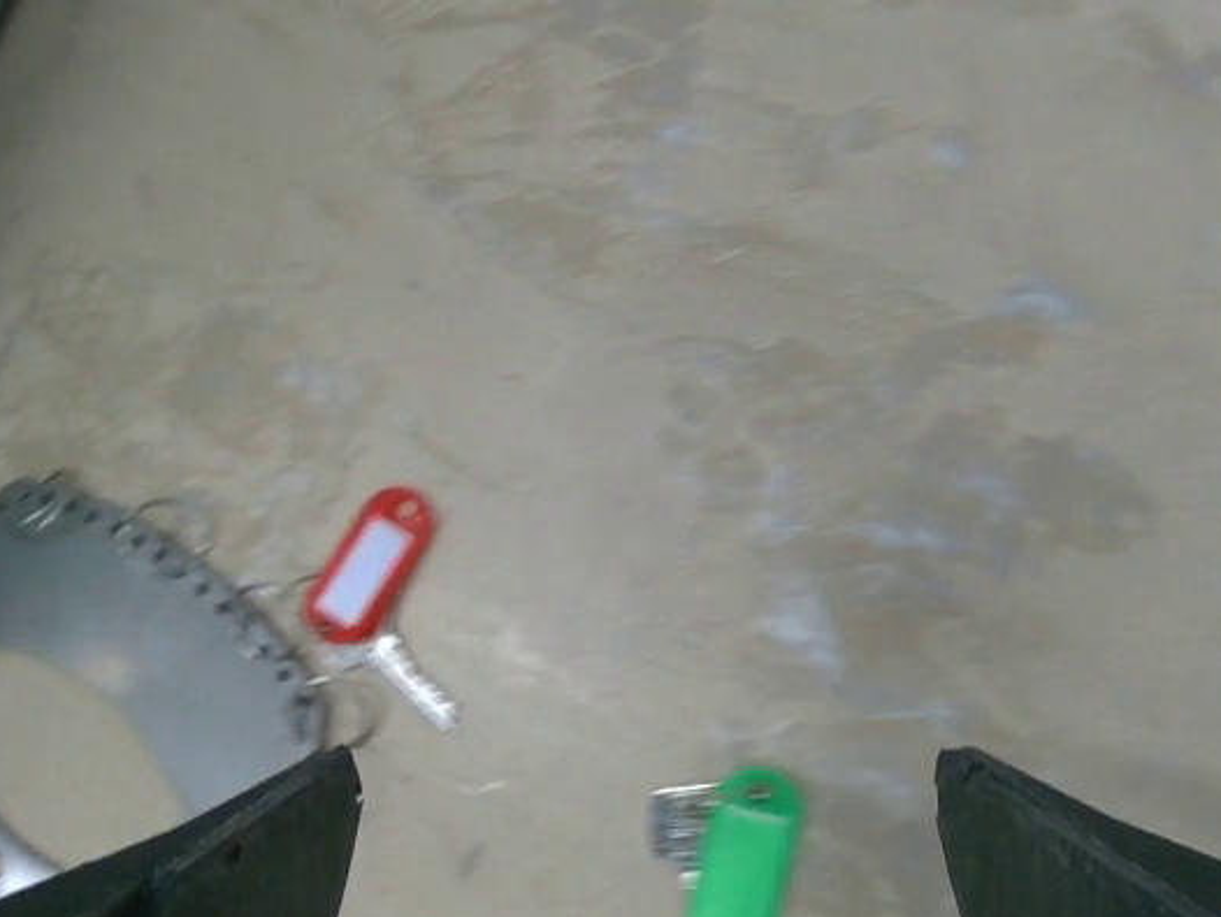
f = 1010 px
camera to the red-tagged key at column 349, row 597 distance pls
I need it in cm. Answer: About 28.2 cm.
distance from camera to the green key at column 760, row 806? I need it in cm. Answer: About 24.9 cm.
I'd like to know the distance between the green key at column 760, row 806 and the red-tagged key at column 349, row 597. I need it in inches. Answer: About 5.0 in.
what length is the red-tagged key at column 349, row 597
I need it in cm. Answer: About 4.8 cm.
